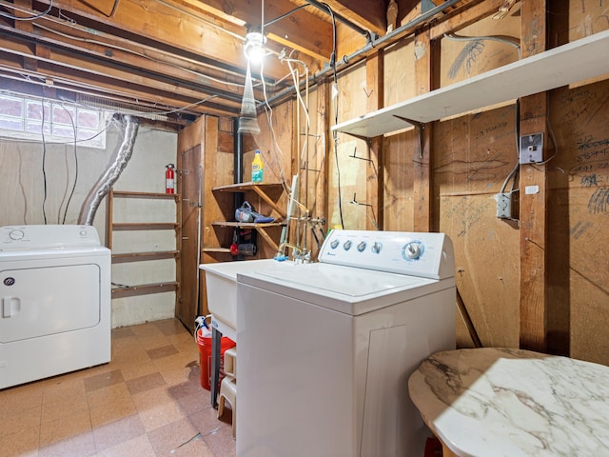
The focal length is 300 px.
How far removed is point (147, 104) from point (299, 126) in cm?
159

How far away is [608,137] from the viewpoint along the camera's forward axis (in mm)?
1045

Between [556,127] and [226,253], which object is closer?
[556,127]

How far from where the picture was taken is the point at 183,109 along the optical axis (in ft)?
9.39

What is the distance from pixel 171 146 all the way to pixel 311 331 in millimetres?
3297

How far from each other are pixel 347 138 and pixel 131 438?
84.5 inches

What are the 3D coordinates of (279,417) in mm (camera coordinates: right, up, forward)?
(-87, -653, 1042)

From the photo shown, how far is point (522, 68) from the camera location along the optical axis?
3.26 ft

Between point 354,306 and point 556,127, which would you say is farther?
point 556,127

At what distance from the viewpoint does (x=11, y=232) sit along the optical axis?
243 centimetres

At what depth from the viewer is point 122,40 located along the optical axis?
6.07 ft

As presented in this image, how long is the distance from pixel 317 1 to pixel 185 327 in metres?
3.15

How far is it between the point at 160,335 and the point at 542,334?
3124 mm

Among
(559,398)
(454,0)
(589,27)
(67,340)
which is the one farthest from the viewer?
(67,340)

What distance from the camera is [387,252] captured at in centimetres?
126

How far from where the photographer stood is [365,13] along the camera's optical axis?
1.56 meters

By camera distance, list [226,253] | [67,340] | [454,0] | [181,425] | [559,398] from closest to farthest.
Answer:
[559,398] < [454,0] < [181,425] < [67,340] < [226,253]

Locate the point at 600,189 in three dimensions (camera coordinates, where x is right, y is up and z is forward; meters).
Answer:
(1.04, 0.14, 1.06)

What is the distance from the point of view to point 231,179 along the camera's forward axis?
10.2 feet

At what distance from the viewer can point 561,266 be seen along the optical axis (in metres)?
1.15

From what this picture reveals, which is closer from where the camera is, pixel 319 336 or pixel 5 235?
pixel 319 336

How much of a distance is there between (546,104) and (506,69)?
287mm

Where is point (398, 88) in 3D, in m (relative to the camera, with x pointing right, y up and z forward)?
(0.52, 0.78, 1.67)
